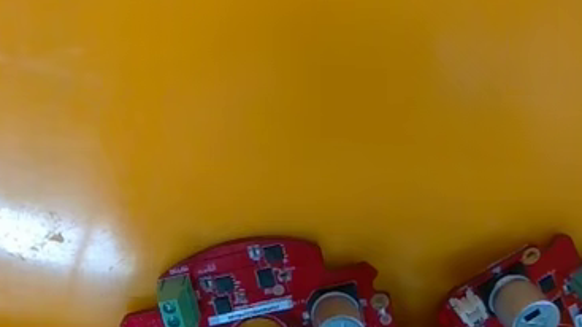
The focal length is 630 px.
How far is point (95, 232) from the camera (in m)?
0.198
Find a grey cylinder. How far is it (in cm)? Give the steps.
Position in the image: (519, 305)
Edges: (506, 326), (540, 293)
Apparent size = sqrt((540 - 506)^2 + (326 - 293)^2) = 47 px
Real size: about 1.4 cm
Distance from the camera = focal length * real size / apparent size = 630 * 1.4 / 47 = 18.8 cm
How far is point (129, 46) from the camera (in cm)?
17.7
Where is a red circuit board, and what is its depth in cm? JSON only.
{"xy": [297, 273], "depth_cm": 20.1}
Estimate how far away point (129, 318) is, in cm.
20.4
